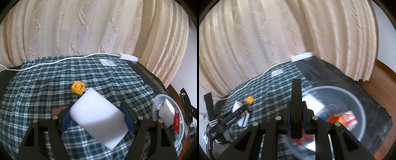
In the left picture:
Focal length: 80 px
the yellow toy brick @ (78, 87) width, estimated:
3.7 cm.
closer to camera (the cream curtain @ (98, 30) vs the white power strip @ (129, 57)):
The cream curtain.
